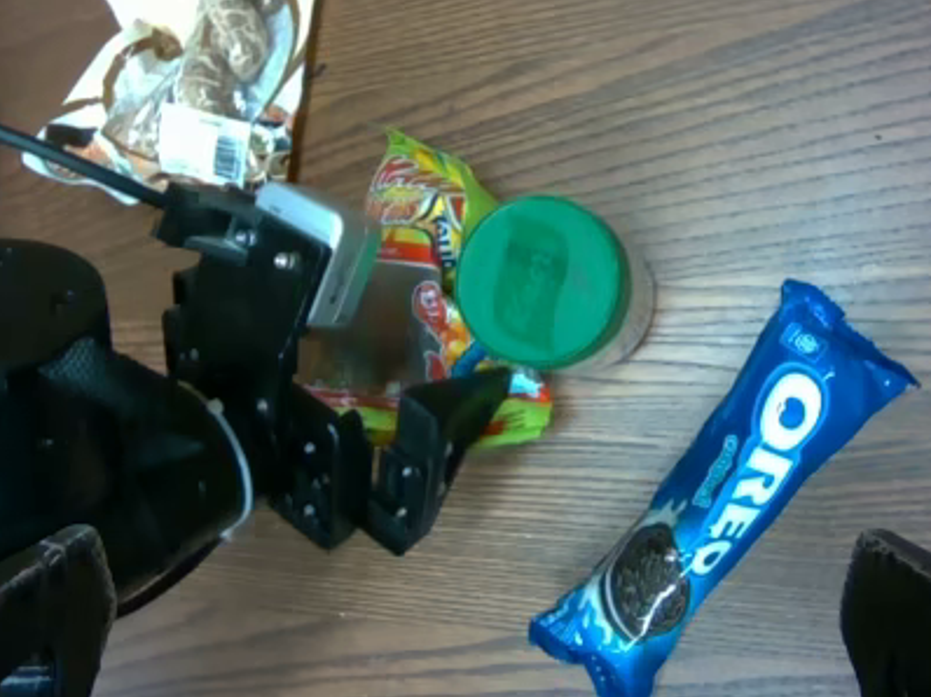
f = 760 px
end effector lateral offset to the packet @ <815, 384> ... 5.1 inches to the right
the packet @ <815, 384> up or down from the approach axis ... down
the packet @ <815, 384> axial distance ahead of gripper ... 7.0 inches
